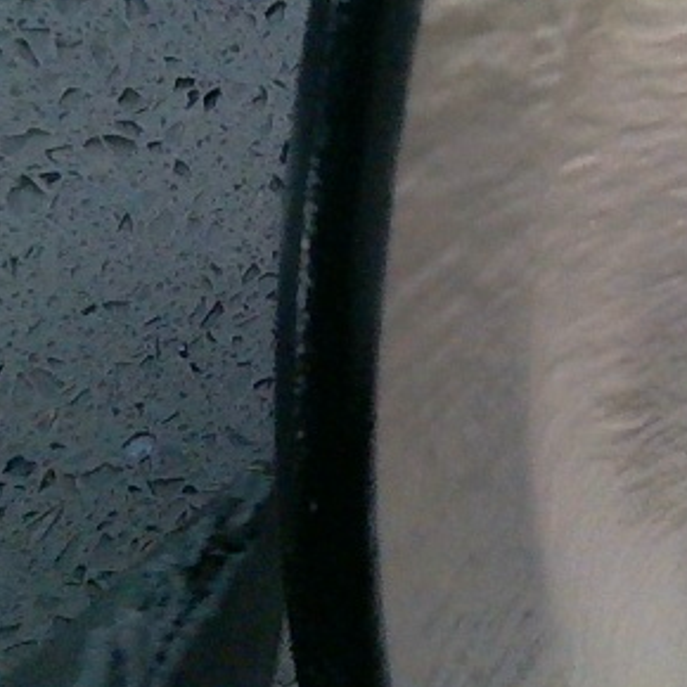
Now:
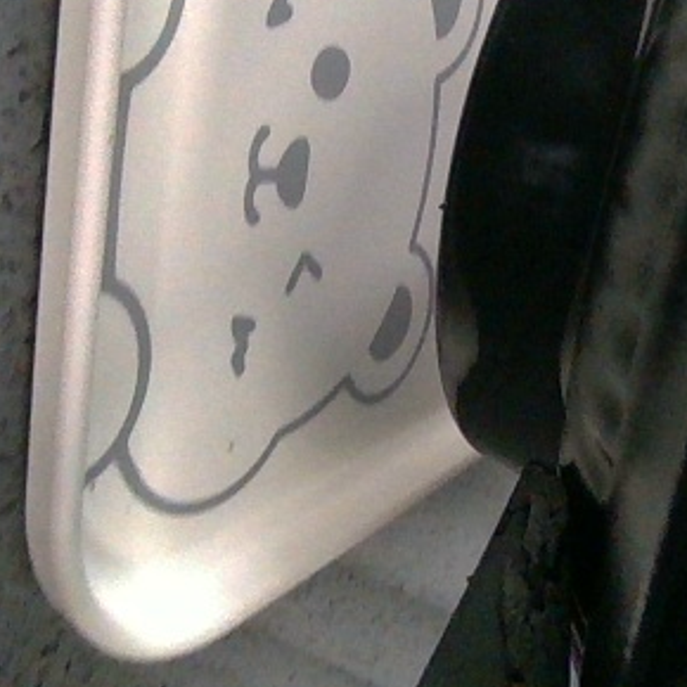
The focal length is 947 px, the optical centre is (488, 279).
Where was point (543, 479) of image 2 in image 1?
on the gripper
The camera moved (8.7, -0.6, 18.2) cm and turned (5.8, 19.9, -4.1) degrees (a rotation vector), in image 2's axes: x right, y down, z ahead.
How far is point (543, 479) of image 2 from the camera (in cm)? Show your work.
Match in image 1: it moves with the camera, so can't triangulate
Estimated depth ≈ 9.2 cm
